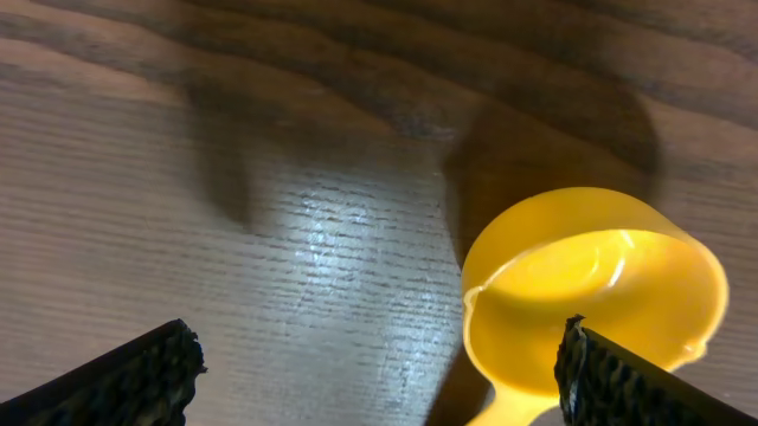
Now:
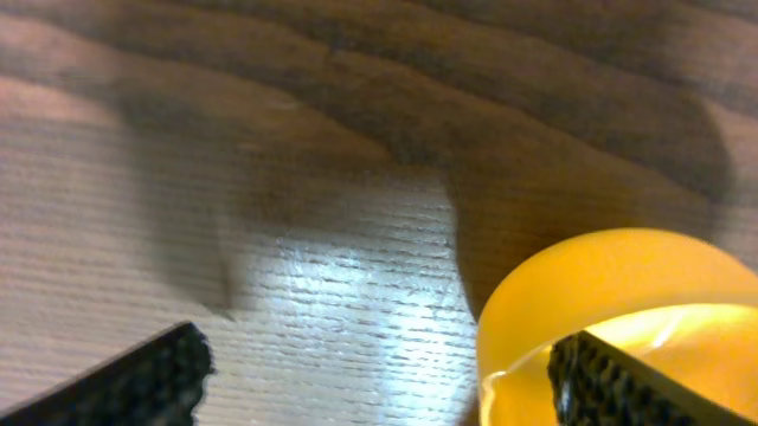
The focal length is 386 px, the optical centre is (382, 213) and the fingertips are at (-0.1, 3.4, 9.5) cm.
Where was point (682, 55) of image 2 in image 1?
[617, 57]
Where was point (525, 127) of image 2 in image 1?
[499, 111]
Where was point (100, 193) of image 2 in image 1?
[164, 160]
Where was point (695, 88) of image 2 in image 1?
[628, 82]
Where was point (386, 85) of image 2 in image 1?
[393, 77]
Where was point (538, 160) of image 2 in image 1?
[510, 137]
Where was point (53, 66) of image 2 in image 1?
[139, 58]
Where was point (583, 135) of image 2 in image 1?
[544, 118]
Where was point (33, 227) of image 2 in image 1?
[107, 187]
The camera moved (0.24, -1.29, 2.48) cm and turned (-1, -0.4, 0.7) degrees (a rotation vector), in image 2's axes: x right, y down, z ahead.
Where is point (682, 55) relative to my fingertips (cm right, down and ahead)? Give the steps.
In image 1: (617, 57)
Lens distortion: small
With the camera's turn undone = (617, 57) rotated by (1, 0.4, -0.7) degrees = (620, 45)
Parallax in x = 620 - 682 = -62 px
Pixels from centre = 620 - 382 = 238 px
Depth = (focal length * move right - pixels from centre * move ahead) / parallax = (386 * 0.24 - 238 * 2.48) / (-62) = (92.64 - 590.24) / (-62) = -497.6 / (-62) = 8.0 cm
Right of the camera = (x - centre x) * depth / focal length = (682 - 382) * 8.0 / 386 = 6.2 cm
Down from the camera = (y - centre y) * depth / focal length = (55 - 213) * 8.0 / 386 = -3.3 cm
From the fingertips = (right, down, depth) - fingertips = (6.2, -3.3, 8.0) - (-0.1, 3.4, 9.5) = (6.3, -6.7, -1.5) cm
If I closed now, would that point be between the fingertips? no
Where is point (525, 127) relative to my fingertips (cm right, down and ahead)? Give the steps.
In image 1: (499, 111)
Lens distortion: small
With the camera's turn undone = (499, 111) rotated by (1, 0.4, -0.7) degrees = (501, 102)
Parallax in y = 102 - 127 = -25 px
Pixels from centre = 102 - 213 = -111 px
Depth = (focal length * move down - pixels from centre * move ahead) / parallax = (386 * (-1.29) - (-111) * 2.48) / (-25) = (-497.94 - (-275.28)) / (-25) = -222.66 / (-25) = 8.9 cm
Right of the camera = (x - centre x) * depth / focal length = (525 - 382) * 8.9 / 386 = 3.3 cm
Down from the camera = (y - centre y) * depth / focal length = (127 - 213) * 8.9 / 386 = -2.0 cm
From the fingertips = (right, down, depth) - fingertips = (3.3, -2.0, 8.9) - (-0.1, 3.4, 9.5) = (3.4, -5.4, -0.6) cm
If I closed now, would that point be between the fingertips? no
